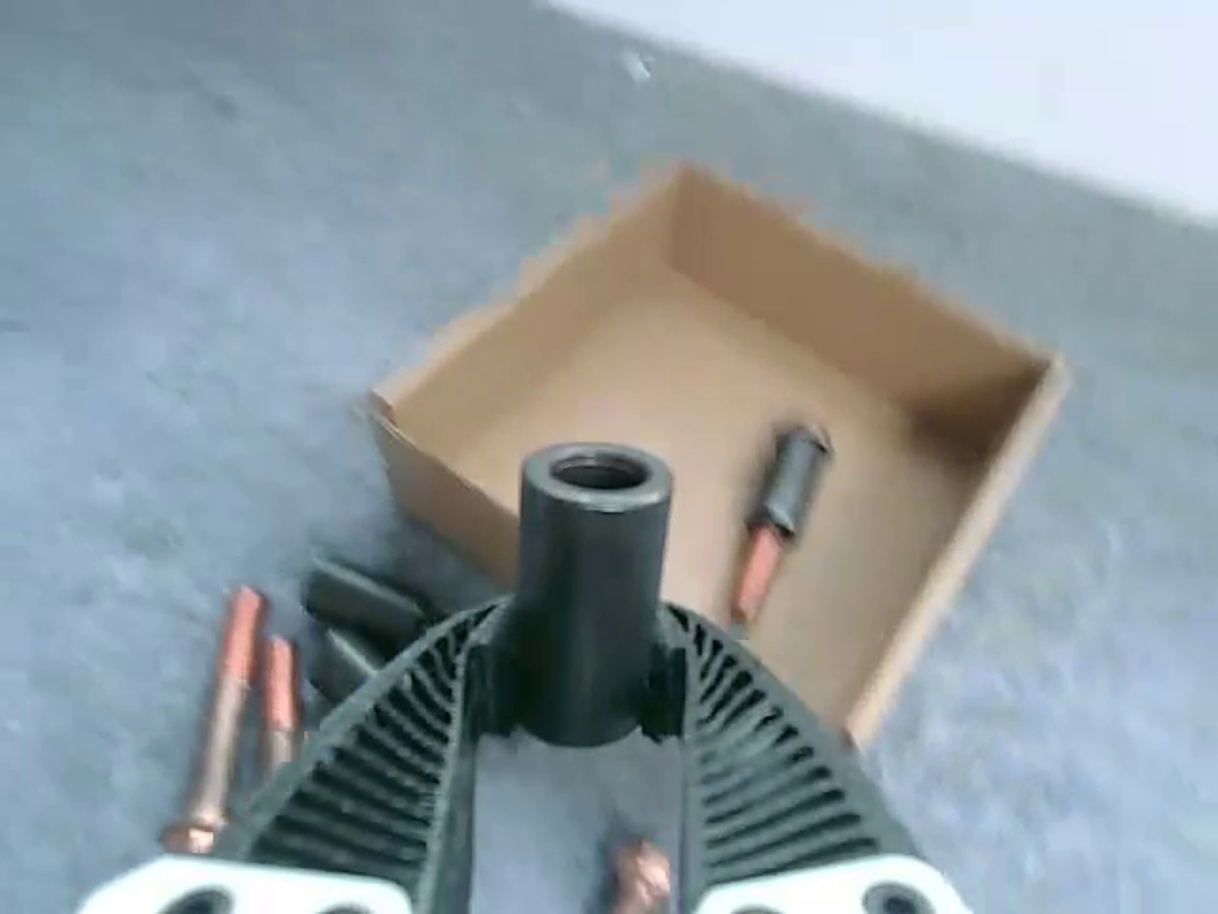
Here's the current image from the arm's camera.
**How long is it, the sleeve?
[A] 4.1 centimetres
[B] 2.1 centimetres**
[A] 4.1 centimetres

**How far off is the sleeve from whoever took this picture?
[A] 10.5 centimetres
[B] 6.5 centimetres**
[A] 10.5 centimetres

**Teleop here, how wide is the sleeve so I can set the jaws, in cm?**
1.9 centimetres

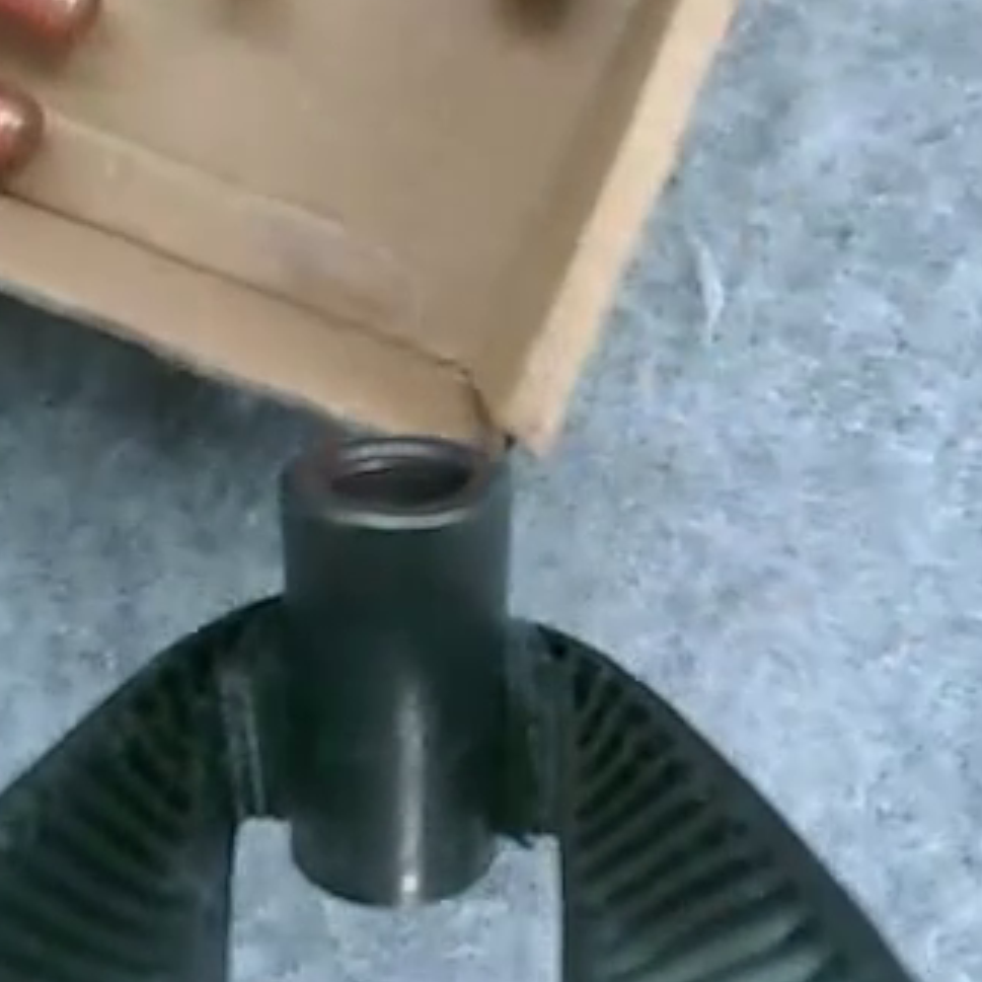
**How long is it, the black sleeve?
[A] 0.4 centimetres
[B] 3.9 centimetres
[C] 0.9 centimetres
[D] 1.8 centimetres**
[B] 3.9 centimetres

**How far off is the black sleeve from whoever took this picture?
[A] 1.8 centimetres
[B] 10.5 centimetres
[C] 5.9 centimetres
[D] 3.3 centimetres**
[B] 10.5 centimetres

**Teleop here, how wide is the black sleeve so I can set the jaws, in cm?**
1.8 centimetres

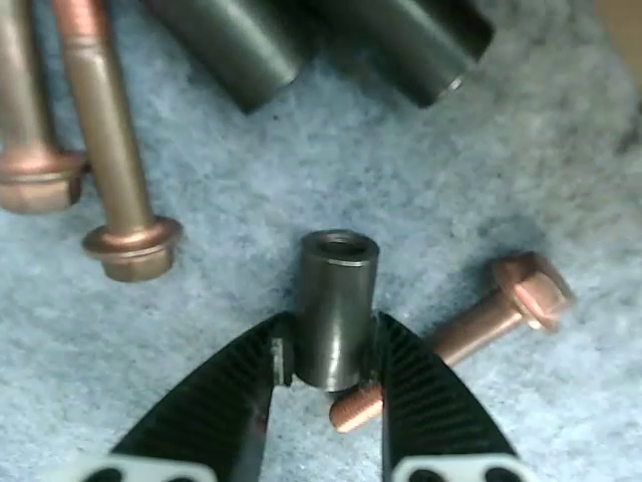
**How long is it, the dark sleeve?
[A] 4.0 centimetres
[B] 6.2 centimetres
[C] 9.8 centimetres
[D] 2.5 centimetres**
[A] 4.0 centimetres

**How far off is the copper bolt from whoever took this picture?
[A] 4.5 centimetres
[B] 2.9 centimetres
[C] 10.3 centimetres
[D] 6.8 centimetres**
[C] 10.3 centimetres

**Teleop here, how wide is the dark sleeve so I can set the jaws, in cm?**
1.8 centimetres

